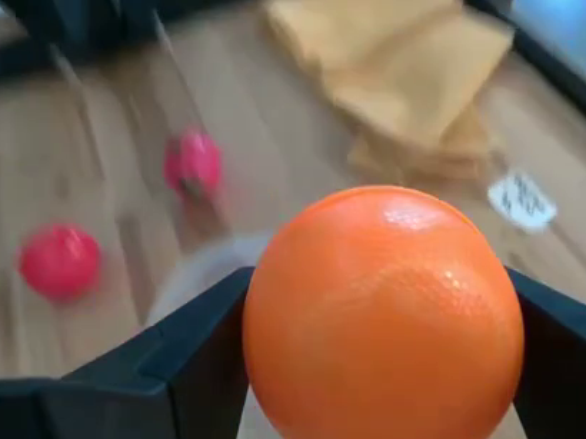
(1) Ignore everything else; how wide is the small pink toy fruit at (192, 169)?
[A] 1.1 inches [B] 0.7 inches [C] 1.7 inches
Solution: C
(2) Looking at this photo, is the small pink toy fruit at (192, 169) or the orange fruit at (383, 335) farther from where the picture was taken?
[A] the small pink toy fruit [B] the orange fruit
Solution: A
